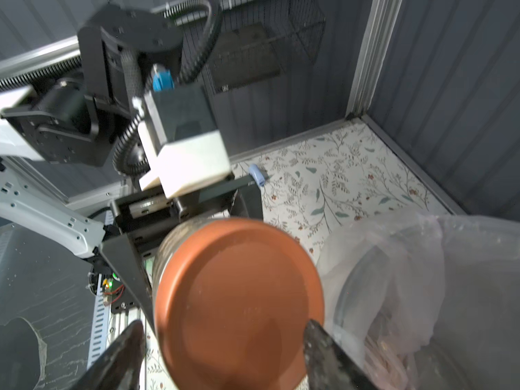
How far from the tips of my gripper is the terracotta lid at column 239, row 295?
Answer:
approx 1.5 centimeters
